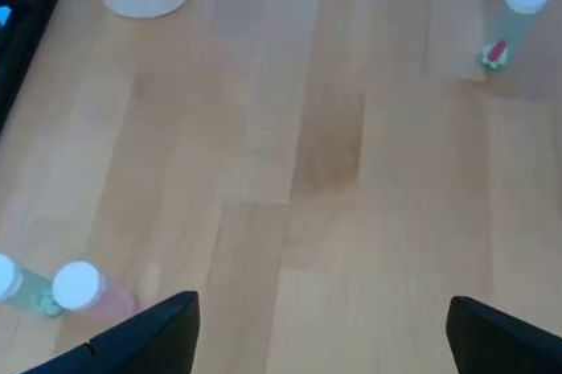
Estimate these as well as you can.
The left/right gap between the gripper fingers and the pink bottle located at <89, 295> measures 116 millimetres to the left.
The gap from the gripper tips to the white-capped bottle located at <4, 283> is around 207 millimetres.
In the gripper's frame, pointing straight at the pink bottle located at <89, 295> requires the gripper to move down.
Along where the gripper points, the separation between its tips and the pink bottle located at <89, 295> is 109 millimetres.
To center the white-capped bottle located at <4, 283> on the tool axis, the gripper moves 166 millimetres to the left and 47 millimetres down.
